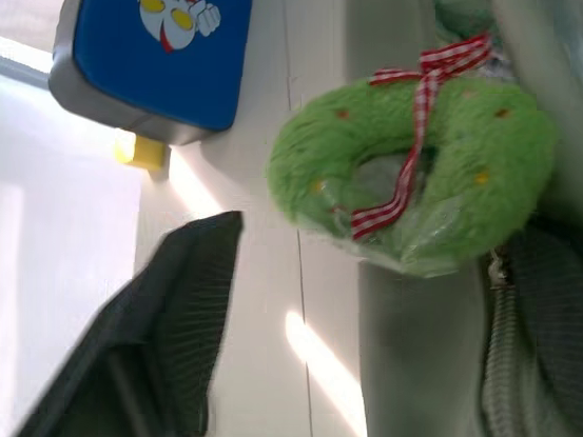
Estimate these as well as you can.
Q1. Can you estimate how wide the small lime-green fuzzy plush keychain at pixel (487,134) actually is? Answer in a sentence.
A1. To grasp the small lime-green fuzzy plush keychain at pixel (487,134), the gripper must open about 0.055 metres.

Q2. Could you tell me how far apart the red checked ribbon at pixel (443,63) and the small lime-green fuzzy plush keychain at pixel (487,134) really are? Answer in a sentence.
A2. Going straight from the red checked ribbon at pixel (443,63) to the small lime-green fuzzy plush keychain at pixel (487,134) covers 0.022 metres.

